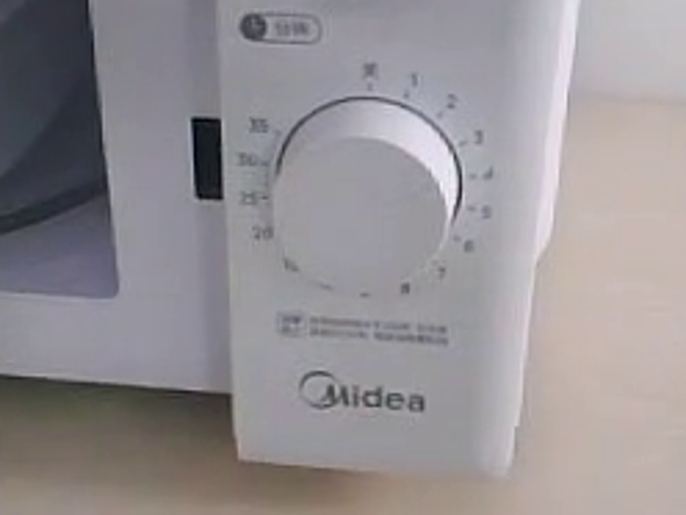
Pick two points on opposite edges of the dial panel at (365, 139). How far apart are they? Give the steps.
True size ≈ 7.9 cm
Edge pixels: (225, 139), (557, 139)
Apparent size = 557 - 225 = 332 px
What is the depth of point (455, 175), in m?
0.320
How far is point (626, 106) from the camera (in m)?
0.621
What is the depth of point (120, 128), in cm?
37.1
